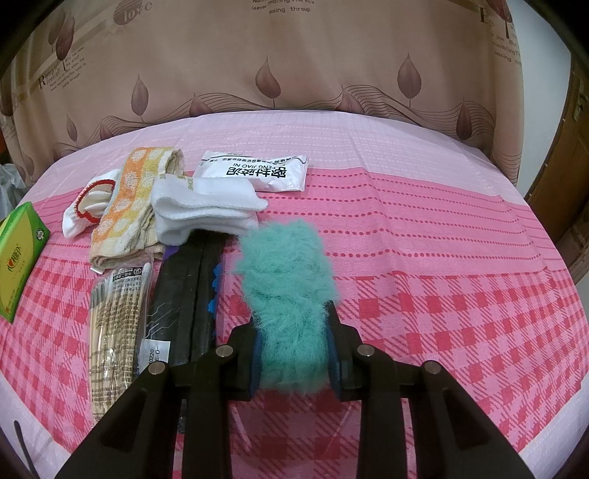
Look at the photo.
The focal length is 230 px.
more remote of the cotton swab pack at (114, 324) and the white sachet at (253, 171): white sachet
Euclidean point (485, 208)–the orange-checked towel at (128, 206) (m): 0.38
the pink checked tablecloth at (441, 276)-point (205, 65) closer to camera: pink checked tablecloth at (441, 276)
